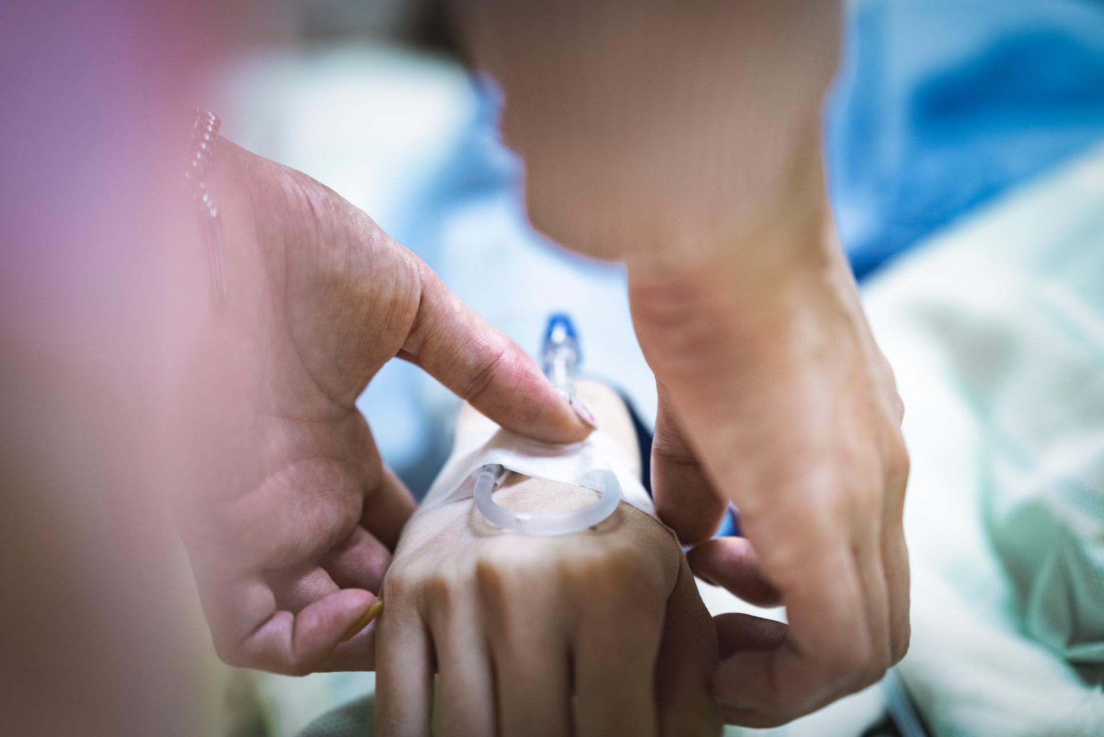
The depth of the white medical tape @ (537, 464) is 25.5cm.
The spot at pixel (939, 526) sits 29.9cm from the camera.
Of the spot at pixel (796, 201) and the spot at pixel (243, 304), the one in front from the camera's view is the spot at pixel (796, 201).
The camera's distance to the spot at pixel (261, 400) comes out to 23.9cm.
